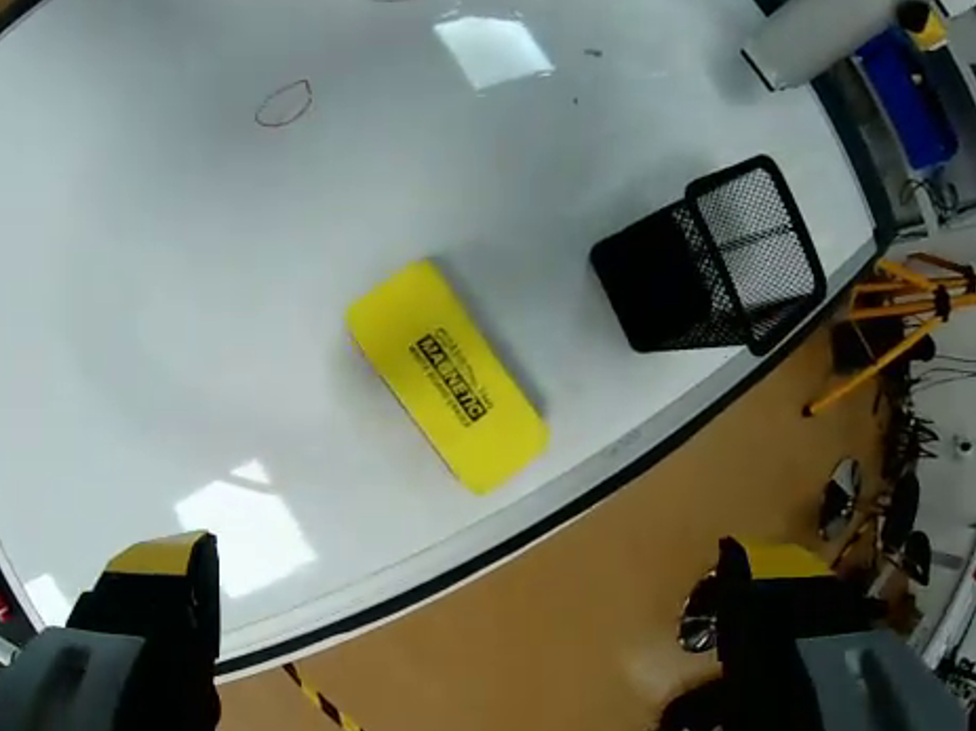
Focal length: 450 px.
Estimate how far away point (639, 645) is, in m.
1.10
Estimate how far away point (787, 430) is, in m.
1.26
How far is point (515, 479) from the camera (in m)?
0.23
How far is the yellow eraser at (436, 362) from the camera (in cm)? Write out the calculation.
True size ≈ 10.9 cm
Opposite edges: (381, 283), (513, 473)
Size in the image = √((513 − 381)² + (473 − 283)²) = 231 px
Distance from the camera = focal length × true size / size in the image = 450 × 10.9 / 231 = 21.2 cm
